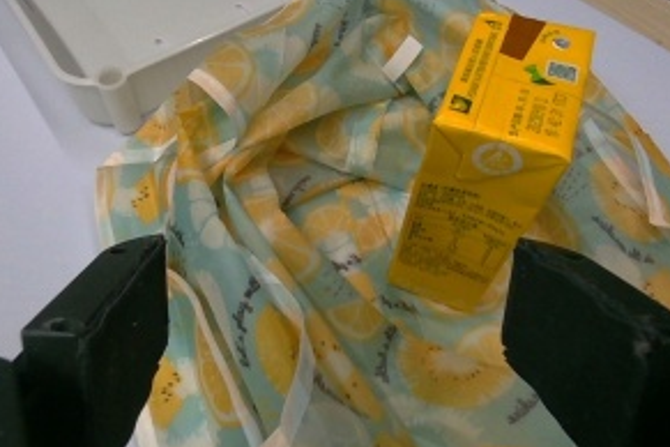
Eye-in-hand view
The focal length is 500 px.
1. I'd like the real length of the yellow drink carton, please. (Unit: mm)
It's 119mm long.
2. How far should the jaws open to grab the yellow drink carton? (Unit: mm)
It measures about 38mm.
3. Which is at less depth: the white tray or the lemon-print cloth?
The lemon-print cloth is in front.
